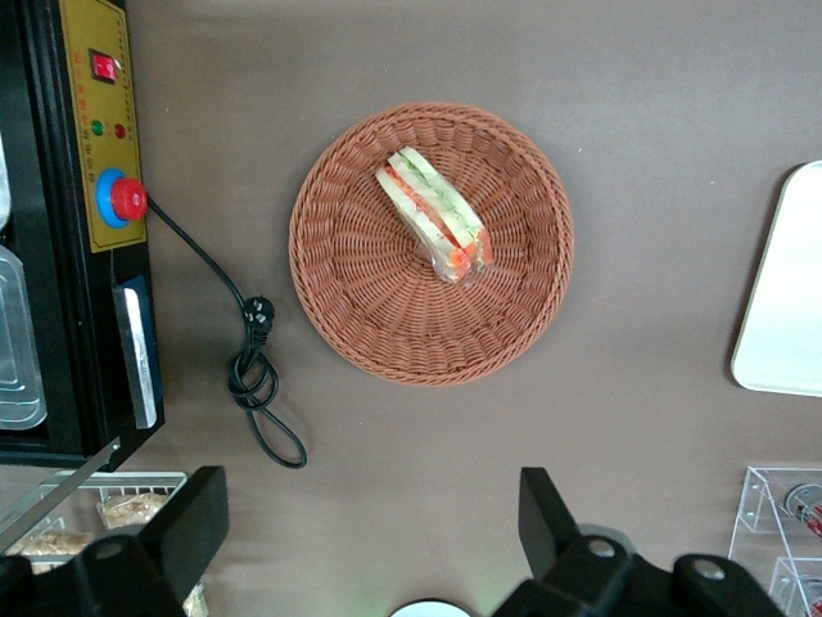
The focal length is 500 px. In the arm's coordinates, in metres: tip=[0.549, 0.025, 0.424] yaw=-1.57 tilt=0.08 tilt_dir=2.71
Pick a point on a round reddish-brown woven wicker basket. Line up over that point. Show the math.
Round reddish-brown woven wicker basket: pixel (409, 327)
Going straight down, the gripper lands at: (414, 275)
Gap right in the image ≈ -0.007 m
Gap up in the image ≈ -0.061 m
Image right, in the arm's axes = (cos(yaw), sin(yaw)) = (cos(-1.57), sin(-1.57)) = (0.001, -1.000)
Image up, in the arm's axes = (-sin(yaw), cos(yaw)) = (1.000, 0.001)
Move = gap right · image right + gap up · image up = -0.007 · (0.001, -1.000) + (-0.061) · (1.000, 0.001) = (-0.061, 0.007) m
Goal = tip + move = (0.549, 0.025) + (-0.061, 0.007) = (0.488, 0.032) m
Length of the move = √((-0.061)² + 0.007²) = 0.061 m
Lined up before the move (within 0.02 m)? 0.061 ≥ 0.02, so no
